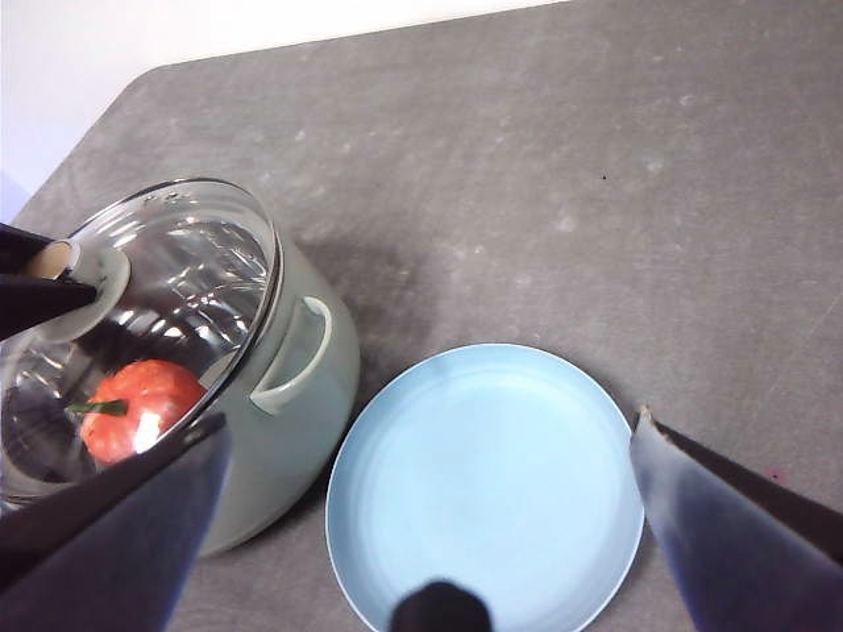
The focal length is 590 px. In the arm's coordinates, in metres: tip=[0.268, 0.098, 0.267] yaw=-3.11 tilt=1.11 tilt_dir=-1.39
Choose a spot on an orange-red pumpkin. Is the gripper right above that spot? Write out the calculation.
Orange-red pumpkin: pixel (142, 406)
Where the gripper would land: below the image
Error right in the image ≈ -0.239 m
Error up in the image ≈ 0.139 m
Image right, in the arm's axes = (cos(yaw), sin(yaw)) = (cos(-3.11), sin(-3.11)) = (-1.000, -0.032)
Image up, in the arm's axes = (-sin(yaw), cos(yaw)) = (0.032, -1.000)
Move = error right × image right + error up × image up = -0.239 × (-1.000, -0.032) + 0.139 × (0.032, -1.000) = (0.243, -0.131) m
Goal = tip + move = (0.268, 0.098) + (0.243, -0.131) = (0.511, -0.033) m
Length of the move = √(0.243² + (-0.131)²) = 0.276 m
Lined up (within 0.02 m)? 0.276 ≥ 0.02, so no
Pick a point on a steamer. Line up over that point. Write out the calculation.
Steamer: pixel (298, 395)
Where the gripper would land: below the image
Error right in the image ≈ -0.121 m
Error up in the image ≈ 0.120 m
Image right, in the arm's axes = (cos(yaw), sin(yaw)) = (cos(-3.11), sin(-3.11)) = (-1.000, -0.032)
Image up, in the arm's axes = (-sin(yaw), cos(yaw)) = (0.032, -1.000)
Move = error right × image right + error up × image up = -0.121 × (-1.000, -0.032) + 0.120 × (0.032, -1.000) = (0.125, -0.116) m
Goal = tip + move = (0.268, 0.098) + (0.125, -0.116) = (0.393, -0.018) m
Length of the move = √(0.125² + (-0.116)²) = 0.171 m
Already lined up (within 0.02 m)? 0.171 ≥ 0.02, so no
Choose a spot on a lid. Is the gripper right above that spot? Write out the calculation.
Lid: pixel (185, 275)
Where the gripper would land: below the image
Error right in the image ≈ -0.255 m
Error up in the image ≈ 0.270 m
Image right, in the arm's axes = (cos(yaw), sin(yaw)) = (cos(-3.11), sin(-3.11)) = (-1.000, -0.032)
Image up, in the arm's axes = (-sin(yaw), cos(yaw)) = (0.032, -1.000)
Move = error right × image right + error up × image up = -0.255 × (-1.000, -0.032) + 0.270 × (0.032, -1.000) = (0.264, -0.262) m
Goal = tip + move = (0.268, 0.098) + (0.264, -0.262) = (0.532, -0.164) m
Length of the move = √(0.264² + (-0.262)²) = 0.372 m
Lined up (within 0.02 m)? 0.372 ≥ 0.02, so no
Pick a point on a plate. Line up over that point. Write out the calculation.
Plate: pixel (486, 486)
Where the gripper would land: below the image
Error right in the image ≈ -0.035 m
Error up in the image ≈ 0.100 m
Image right, in the arm's axes = (cos(yaw), sin(yaw)) = (cos(-3.11), sin(-3.11)) = (-1.000, -0.032)
Image up, in the arm's axes = (-sin(yaw), cos(yaw)) = (0.032, -1.000)
Move = error right × image right + error up × image up = -0.035 × (-1.000, -0.032) + 0.100 × (0.032, -1.000) = (0.038, -0.099) m
Goal = tip + move = (0.268, 0.098) + (0.038, -0.099) = (0.306, -0.001) m
Length of the move = √(0.038² + (-0.099)²) = 0.106 m
Already lined up (within 0.02 m)? 0.106 ≥ 0.02, so no
